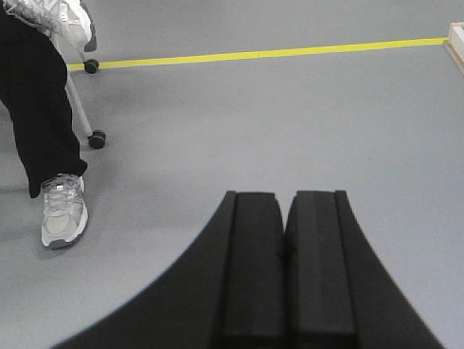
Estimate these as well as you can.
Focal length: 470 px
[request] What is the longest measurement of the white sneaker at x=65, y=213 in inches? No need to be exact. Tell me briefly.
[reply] Roughly 7 in.
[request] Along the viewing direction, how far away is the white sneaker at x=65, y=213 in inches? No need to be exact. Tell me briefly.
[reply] Close to 48 in.
